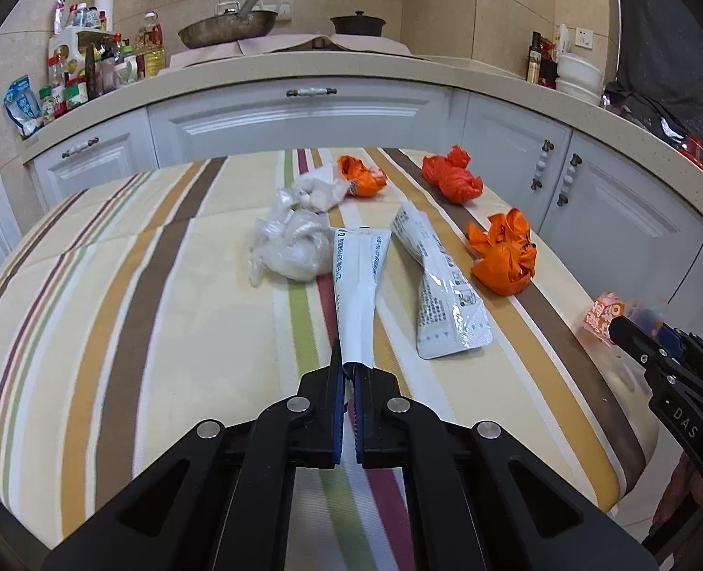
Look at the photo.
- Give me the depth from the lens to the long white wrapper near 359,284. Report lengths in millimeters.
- Approx. 154 millimeters
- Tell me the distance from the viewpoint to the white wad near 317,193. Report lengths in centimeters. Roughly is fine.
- Approx. 25 centimeters
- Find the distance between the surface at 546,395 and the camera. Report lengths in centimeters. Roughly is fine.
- Approx. 13 centimeters
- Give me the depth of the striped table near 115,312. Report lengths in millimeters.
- Approx. 162 millimeters
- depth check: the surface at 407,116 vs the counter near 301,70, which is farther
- The surface at 407,116
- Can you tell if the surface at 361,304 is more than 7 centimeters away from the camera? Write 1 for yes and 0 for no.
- 1
